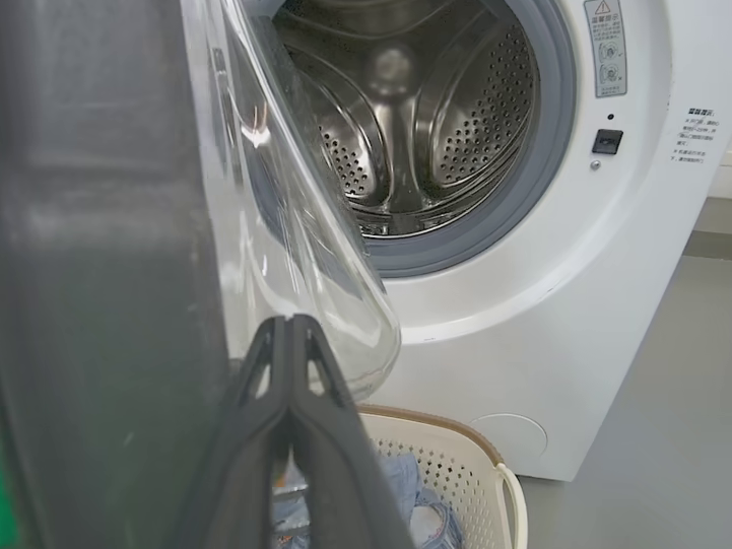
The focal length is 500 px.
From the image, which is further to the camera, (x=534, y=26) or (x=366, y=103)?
(x=366, y=103)

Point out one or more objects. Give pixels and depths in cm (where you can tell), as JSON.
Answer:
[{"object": "drum", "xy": [406, 99], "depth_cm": 74.3}, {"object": "washing machine door", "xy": [61, 191]}, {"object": "grey gasket", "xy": [557, 89], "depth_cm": 42.4}]

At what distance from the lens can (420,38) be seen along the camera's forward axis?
675 millimetres

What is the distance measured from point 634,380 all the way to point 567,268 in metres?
0.48

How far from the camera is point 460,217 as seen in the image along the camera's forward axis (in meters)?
0.51

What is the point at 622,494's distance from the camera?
686 mm

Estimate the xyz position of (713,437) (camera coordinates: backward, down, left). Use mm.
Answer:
(-790, 237, -503)

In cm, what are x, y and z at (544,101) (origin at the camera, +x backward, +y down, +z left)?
(-43.1, -14.5, -15.0)

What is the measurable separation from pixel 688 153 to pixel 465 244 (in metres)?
0.20

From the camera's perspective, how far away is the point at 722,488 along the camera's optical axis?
713mm

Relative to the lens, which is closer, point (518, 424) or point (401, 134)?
point (518, 424)

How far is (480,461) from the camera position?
56.3 cm

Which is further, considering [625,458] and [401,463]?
[625,458]

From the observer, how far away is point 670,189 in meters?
0.45

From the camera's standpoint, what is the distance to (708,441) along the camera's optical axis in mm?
782

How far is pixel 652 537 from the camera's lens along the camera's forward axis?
2.101 ft

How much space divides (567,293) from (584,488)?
1.057 ft

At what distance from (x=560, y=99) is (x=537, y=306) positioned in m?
0.20
